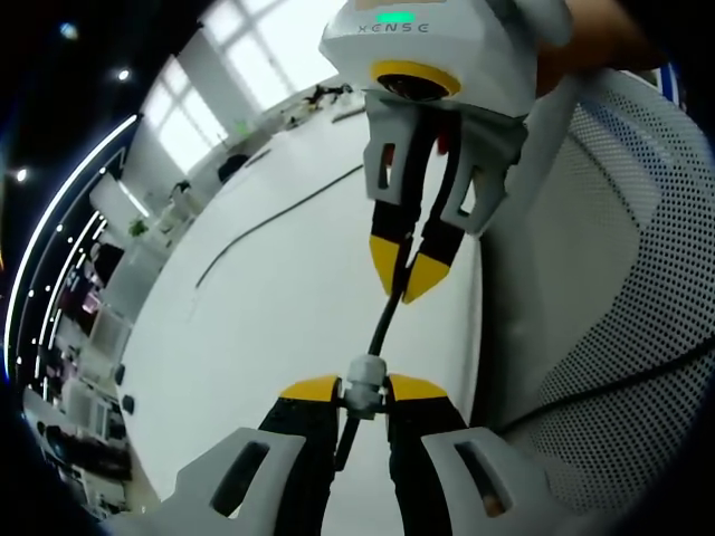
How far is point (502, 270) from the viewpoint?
0.747 feet

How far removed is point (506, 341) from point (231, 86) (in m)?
3.07

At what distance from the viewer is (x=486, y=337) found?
0.20 meters

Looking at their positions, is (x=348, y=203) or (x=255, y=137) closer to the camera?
(x=348, y=203)

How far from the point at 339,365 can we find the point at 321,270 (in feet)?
0.49

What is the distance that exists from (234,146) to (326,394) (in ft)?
10.19

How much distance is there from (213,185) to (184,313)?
137.4 cm

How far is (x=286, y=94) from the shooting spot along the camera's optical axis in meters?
1.86

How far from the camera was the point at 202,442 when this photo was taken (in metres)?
0.23

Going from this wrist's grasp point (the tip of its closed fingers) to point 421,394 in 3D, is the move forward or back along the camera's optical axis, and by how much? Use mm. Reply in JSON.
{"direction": "back", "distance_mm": 31}

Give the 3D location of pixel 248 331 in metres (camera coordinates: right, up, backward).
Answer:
(-0.177, -0.095, -0.333)

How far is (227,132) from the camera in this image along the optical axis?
2.27 metres

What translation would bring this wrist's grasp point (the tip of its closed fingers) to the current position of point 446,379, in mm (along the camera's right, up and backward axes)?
(75, -42, -76)

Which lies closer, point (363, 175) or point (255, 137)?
point (363, 175)

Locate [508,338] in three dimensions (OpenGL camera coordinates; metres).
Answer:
(0.140, -0.065, -0.186)

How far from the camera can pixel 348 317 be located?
0.28m

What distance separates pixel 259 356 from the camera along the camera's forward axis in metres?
0.29

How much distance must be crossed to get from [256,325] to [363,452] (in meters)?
0.24

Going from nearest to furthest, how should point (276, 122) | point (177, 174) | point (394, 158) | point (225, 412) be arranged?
point (394, 158)
point (225, 412)
point (276, 122)
point (177, 174)

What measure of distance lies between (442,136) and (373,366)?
0.13 m

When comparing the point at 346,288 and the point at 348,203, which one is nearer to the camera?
the point at 346,288

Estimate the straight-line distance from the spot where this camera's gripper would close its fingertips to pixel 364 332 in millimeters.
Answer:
142

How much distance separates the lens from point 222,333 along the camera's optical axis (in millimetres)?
356

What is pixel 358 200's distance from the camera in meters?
0.42

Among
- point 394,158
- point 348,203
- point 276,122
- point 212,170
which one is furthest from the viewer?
point 276,122

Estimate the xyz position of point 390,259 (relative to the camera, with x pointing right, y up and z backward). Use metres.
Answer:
(0.018, 0.007, -0.142)

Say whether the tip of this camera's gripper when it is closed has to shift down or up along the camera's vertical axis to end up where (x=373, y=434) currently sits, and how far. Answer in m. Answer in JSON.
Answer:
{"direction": "down", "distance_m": 0.097}
